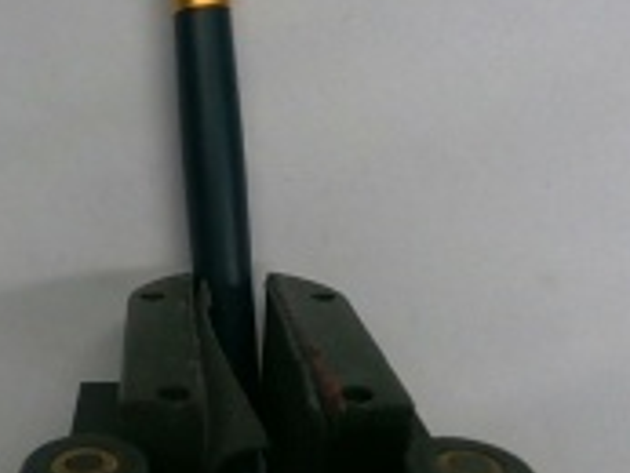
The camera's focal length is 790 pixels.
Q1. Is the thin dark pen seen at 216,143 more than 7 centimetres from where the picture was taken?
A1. Yes

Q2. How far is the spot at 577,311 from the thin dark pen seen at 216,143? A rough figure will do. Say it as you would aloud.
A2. Six centimetres

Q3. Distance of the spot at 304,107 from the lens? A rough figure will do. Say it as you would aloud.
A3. Eleven centimetres

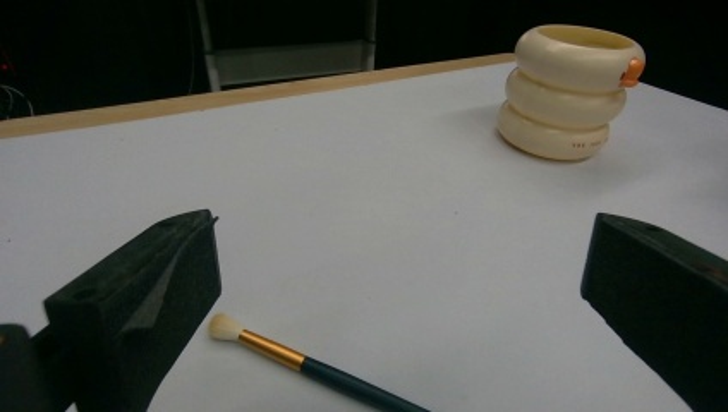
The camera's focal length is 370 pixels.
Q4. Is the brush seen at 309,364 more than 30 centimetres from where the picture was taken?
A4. No

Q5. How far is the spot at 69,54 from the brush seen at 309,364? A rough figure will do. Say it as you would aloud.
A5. One hundred seventy-five centimetres

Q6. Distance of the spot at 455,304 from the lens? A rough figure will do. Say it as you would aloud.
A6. Twenty-one centimetres

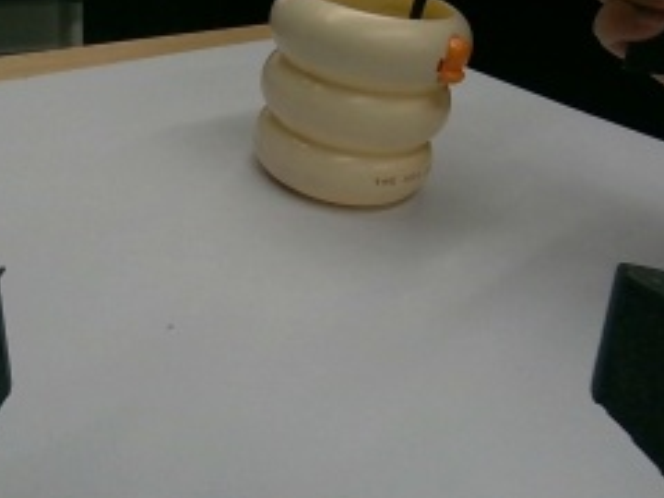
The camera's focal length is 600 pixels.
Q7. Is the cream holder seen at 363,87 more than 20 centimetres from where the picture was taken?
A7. Yes

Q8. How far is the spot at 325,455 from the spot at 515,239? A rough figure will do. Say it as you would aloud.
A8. Nineteen centimetres

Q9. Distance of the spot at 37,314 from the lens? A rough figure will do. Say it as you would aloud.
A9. Twenty-two centimetres

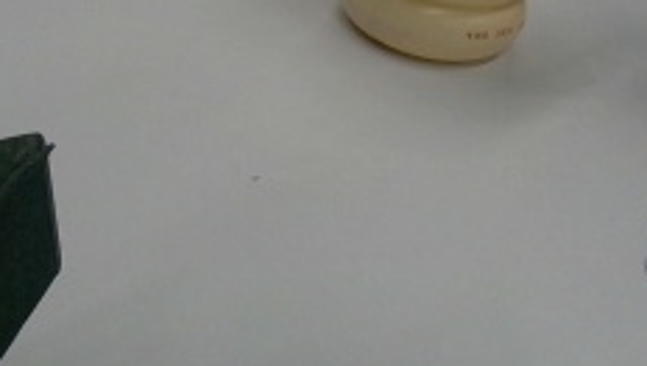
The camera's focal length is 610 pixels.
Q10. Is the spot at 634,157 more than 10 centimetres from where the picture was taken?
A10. Yes

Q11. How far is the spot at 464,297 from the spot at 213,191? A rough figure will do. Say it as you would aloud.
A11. Nine centimetres

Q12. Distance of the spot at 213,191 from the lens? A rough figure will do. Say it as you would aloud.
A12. Twenty-two centimetres

